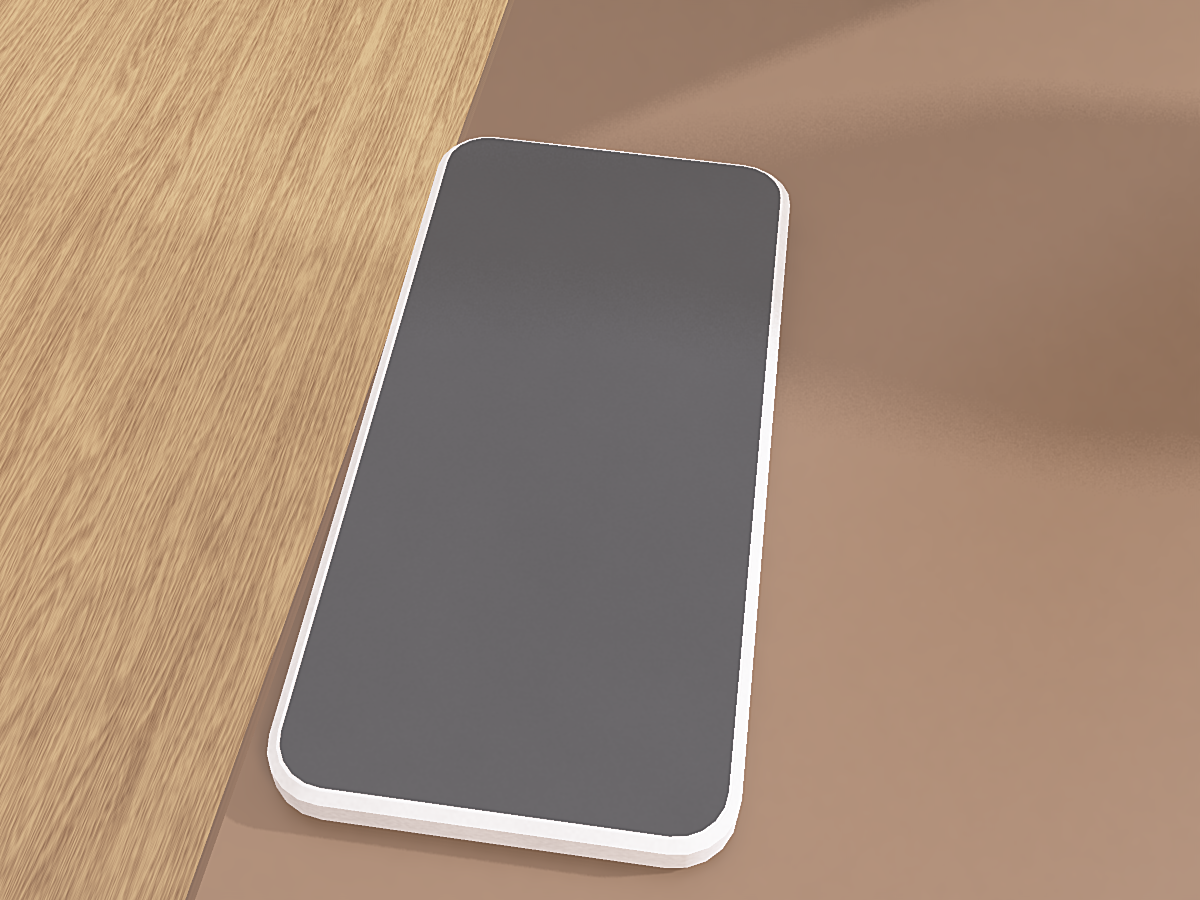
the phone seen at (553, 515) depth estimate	9.4 inches
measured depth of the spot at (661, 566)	9.2 inches
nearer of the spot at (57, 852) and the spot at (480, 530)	The spot at (480, 530)
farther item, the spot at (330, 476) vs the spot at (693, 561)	The spot at (330, 476)
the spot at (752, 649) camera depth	9.0 inches
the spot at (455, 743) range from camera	8.5 inches
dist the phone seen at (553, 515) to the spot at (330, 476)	46.1 inches
